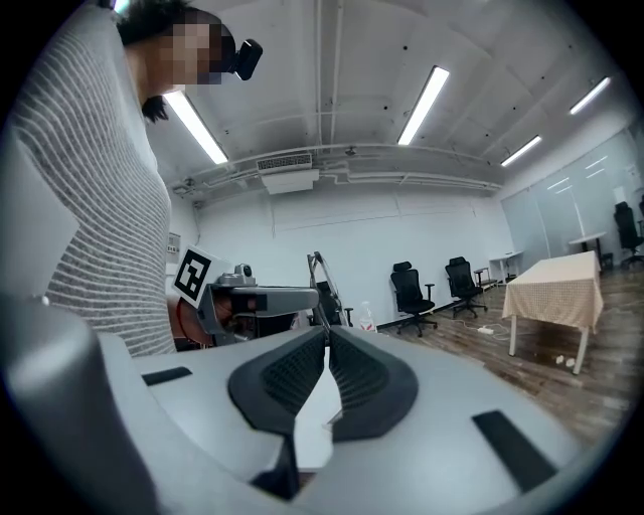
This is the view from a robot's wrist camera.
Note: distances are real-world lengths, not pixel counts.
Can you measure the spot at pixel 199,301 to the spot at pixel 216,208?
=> 361 cm
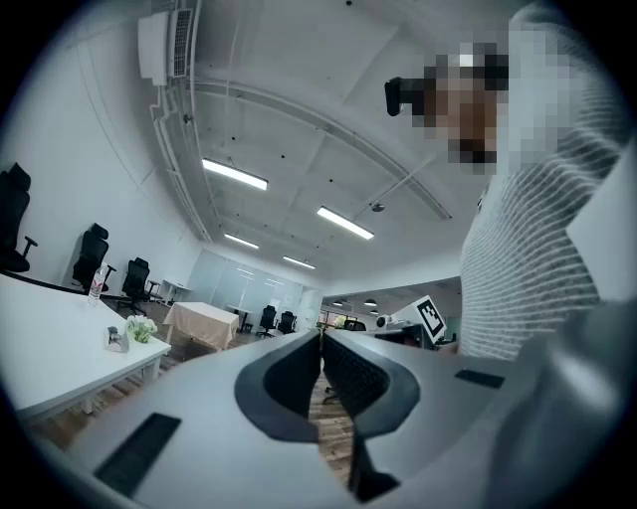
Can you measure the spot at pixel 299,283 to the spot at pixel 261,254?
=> 197 cm
